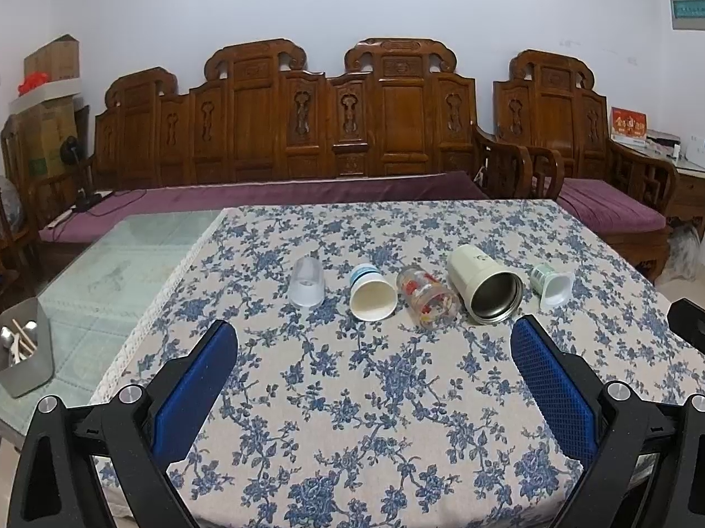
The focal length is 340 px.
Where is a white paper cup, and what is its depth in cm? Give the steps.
Pixel: (374, 294)
Edge pixels: (350, 292), (397, 291)
Size in the image = sqrt((397 - 350)^2 + (292 - 291)^2) = 47 px
True size: about 6.9 cm
Distance = focal length * true size / size in the image = 340 * 6.9 / 47 = 49.9 cm
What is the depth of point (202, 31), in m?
1.378
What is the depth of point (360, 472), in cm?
28.1
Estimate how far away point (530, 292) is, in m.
0.556
